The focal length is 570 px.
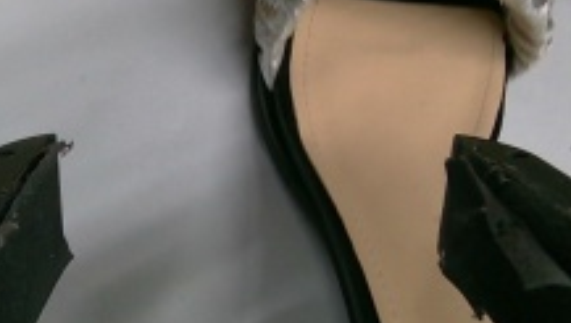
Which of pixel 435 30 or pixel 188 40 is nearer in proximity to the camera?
pixel 188 40

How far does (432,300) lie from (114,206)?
0.267ft

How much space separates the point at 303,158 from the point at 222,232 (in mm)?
31

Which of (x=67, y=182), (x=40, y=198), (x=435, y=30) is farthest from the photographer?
(x=435, y=30)

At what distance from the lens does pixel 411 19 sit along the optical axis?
19.2 centimetres

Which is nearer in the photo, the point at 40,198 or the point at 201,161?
the point at 40,198

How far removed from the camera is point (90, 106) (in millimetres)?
154

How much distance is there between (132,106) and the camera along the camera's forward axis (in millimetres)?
159

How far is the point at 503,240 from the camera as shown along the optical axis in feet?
0.28

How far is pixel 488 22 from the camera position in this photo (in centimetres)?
20.3

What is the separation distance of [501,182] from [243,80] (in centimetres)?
10.2

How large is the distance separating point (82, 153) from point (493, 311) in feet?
0.35

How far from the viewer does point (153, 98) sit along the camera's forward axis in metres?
0.16

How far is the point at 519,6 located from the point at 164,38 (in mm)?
106

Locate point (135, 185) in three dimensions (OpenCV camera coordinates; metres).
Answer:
(-0.041, 0.006, 0.153)

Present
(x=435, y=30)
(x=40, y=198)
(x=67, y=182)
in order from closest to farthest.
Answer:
(x=40, y=198) < (x=67, y=182) < (x=435, y=30)

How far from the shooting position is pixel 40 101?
5.85 inches

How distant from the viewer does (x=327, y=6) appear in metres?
0.18

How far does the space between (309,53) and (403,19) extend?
40mm

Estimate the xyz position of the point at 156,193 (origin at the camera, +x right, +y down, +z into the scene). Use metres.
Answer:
(-0.036, 0.009, 0.155)

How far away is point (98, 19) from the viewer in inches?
6.41

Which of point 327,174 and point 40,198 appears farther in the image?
point 327,174

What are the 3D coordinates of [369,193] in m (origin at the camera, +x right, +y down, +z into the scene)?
(0.021, 0.008, 0.153)
